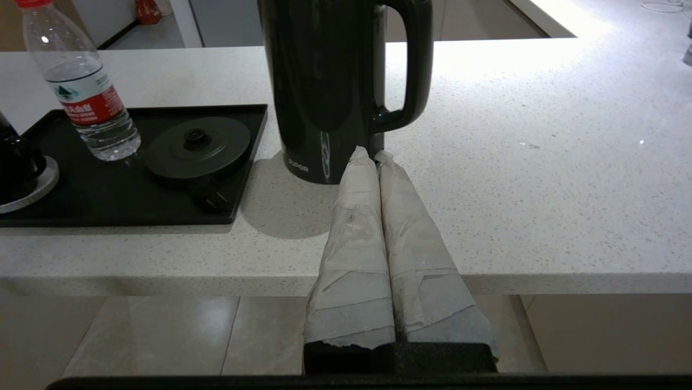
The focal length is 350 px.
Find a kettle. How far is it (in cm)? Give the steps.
Location: (324, 80)
Edges: (272, 92), (429, 92)
Span in the image = 429 - 272 = 157 px
Actual span ≈ 16.5 cm
Distance = focal length × actual span / span in the image = 350 × 16.5 / 157 = 36.8 cm
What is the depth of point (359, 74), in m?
0.34
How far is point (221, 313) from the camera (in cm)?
126.6
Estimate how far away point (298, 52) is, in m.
0.33
